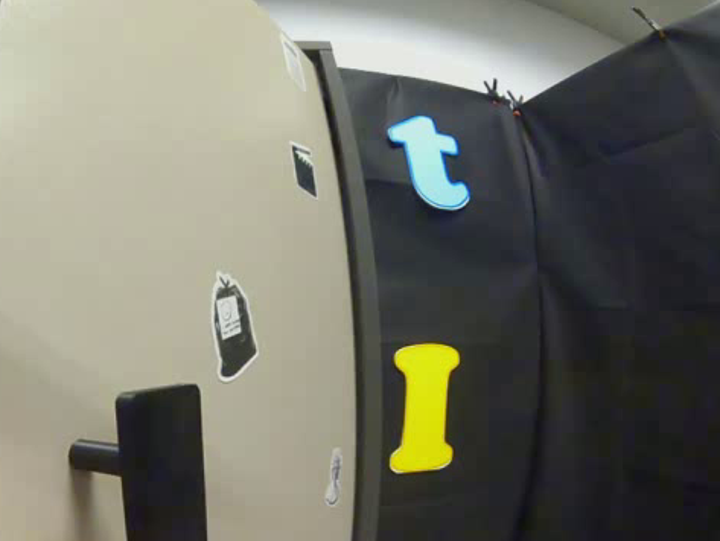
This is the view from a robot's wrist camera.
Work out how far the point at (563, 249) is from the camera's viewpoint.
101 centimetres.
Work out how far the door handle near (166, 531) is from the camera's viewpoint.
10 centimetres.
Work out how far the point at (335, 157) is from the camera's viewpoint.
39 centimetres.
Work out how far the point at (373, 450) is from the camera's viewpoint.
35 centimetres.
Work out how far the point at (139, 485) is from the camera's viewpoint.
9 centimetres.
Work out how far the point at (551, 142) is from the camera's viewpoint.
105 centimetres.
